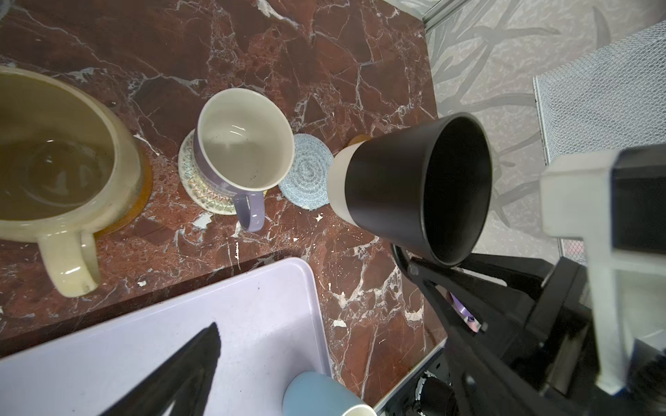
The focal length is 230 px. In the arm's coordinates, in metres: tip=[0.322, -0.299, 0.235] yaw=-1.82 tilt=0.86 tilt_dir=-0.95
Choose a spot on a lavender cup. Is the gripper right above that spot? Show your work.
Lavender cup: pixel (245, 144)
Spot straight below the gripper: (219, 280)
Offset right in the image ≈ 0.019 m
Offset up in the image ≈ 0.152 m
Image right, in the arm's axes = (cos(yaw), sin(yaw)) = (cos(-1.82), sin(-1.82)) = (-0.247, -0.969)
Image up, in the arm's axes = (-sin(yaw), cos(yaw)) = (0.969, -0.247)
Move = offset right × image right + offset up × image up = 0.019 × (-0.247, -0.969) + 0.152 × (0.969, -0.247) = (0.143, -0.056) m
Target = tip + move = (0.322, -0.299) + (0.143, -0.056) = (0.465, -0.355) m
Length of the move = √(0.143² + (-0.056)²) = 0.154 m
Lined up (within 0.02 m)? 0.154 ≥ 0.02, so no
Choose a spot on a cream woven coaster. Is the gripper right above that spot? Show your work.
Cream woven coaster: pixel (191, 181)
Spot straight below the gripper: (219, 280)
Offset right in the image ≈ -0.034 m
Offset up in the image ≈ 0.102 m
Image right, in the arm's axes = (cos(yaw), sin(yaw)) = (cos(-1.82), sin(-1.82)) = (-0.247, -0.969)
Image up, in the arm's axes = (-sin(yaw), cos(yaw)) = (0.969, -0.247)
Move = offset right × image right + offset up × image up = -0.034 × (-0.247, -0.969) + 0.102 × (0.969, -0.247) = (0.107, 0.008) m
Target = tip + move = (0.322, -0.299) + (0.107, 0.008) = (0.429, -0.291) m
Length of the move = √(0.107² + 0.008²) = 0.107 m
Lined up (within 0.02 m)? 0.107 ≥ 0.02, so no
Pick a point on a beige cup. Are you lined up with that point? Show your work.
Beige cup: pixel (61, 158)
Spot straight below the gripper: (219, 280)
Offset right in the image ≈ -0.132 m
Offset up in the image ≈ 0.105 m
Image right, in the arm's axes = (cos(yaw), sin(yaw)) = (cos(-1.82), sin(-1.82)) = (-0.247, -0.969)
Image up, in the arm's axes = (-sin(yaw), cos(yaw)) = (0.969, -0.247)
Move = offset right × image right + offset up × image up = -0.132 × (-0.247, -0.969) + 0.105 × (0.969, -0.247) = (0.134, 0.102) m
Target = tip + move = (0.322, -0.299) + (0.134, 0.102) = (0.456, -0.197) m
Length of the move = √(0.134² + 0.102²) = 0.168 m
Lined up (within 0.02 m)? 0.168 ≥ 0.02, so no
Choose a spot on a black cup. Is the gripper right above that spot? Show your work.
Black cup: pixel (415, 188)
Spot straight below the gripper: (219, 280)
Offset right in the image ≈ 0.044 m
Offset up in the image ≈ 0.063 m
Image right, in the arm's axes = (cos(yaw), sin(yaw)) = (cos(-1.82), sin(-1.82)) = (-0.247, -0.969)
Image up, in the arm's axes = (-sin(yaw), cos(yaw)) = (0.969, -0.247)
Move = offset right × image right + offset up × image up = 0.044 × (-0.247, -0.969) + 0.063 × (0.969, -0.247) = (0.050, -0.058) m
Target = tip + move = (0.322, -0.299) + (0.050, -0.058) = (0.372, -0.357) m
Length of the move = √(0.050² + (-0.058)²) = 0.077 m
Lined up (within 0.02 m)? 0.077 ≥ 0.02, so no
